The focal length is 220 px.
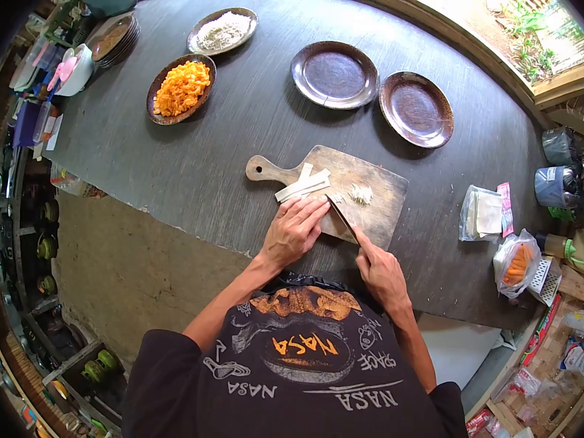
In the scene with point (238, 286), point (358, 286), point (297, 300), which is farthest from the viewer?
point (358, 286)

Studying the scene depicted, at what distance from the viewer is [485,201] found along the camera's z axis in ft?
1.31

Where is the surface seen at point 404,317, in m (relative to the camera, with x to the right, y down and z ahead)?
(0.205, 0.178, 0.342)

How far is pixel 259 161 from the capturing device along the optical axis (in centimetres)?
42.6

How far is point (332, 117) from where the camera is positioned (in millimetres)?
425

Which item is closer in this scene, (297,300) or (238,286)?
(297,300)

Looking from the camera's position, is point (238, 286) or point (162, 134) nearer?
point (238, 286)

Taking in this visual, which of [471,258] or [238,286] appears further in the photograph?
[471,258]

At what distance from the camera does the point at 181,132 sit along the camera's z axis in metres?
0.44

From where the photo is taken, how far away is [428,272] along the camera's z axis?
1.470 ft

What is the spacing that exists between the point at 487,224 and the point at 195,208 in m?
0.70

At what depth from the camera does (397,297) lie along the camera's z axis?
1.158 feet

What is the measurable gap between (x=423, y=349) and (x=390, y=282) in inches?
6.48

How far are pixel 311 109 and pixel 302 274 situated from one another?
34.1cm

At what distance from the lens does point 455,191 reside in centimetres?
43.2

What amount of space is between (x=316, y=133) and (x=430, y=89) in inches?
12.35

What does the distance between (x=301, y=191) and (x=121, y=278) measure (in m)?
2.01

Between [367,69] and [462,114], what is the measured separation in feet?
0.95

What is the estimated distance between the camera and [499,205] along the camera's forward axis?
39.8 centimetres

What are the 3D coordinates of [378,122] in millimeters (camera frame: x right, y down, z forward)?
(185, -210, 424)

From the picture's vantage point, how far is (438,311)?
1.495ft

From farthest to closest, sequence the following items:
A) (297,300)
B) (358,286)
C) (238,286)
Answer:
1. (358,286)
2. (238,286)
3. (297,300)

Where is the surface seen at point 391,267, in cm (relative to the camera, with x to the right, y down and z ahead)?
(17.6, 8.6, 36.4)
